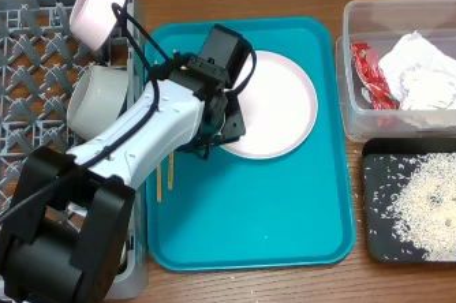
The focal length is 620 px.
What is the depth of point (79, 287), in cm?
50.4
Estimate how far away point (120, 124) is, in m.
0.576
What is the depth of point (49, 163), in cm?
50.6
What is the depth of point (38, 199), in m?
0.505
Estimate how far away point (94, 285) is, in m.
0.508
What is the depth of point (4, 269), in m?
0.523
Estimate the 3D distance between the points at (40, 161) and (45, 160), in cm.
0.5
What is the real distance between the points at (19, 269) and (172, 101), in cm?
22.0
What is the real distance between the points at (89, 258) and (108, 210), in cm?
4.3
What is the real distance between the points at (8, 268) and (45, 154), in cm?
10.0
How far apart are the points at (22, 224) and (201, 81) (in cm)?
25.3
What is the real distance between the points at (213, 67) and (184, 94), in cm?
10.4
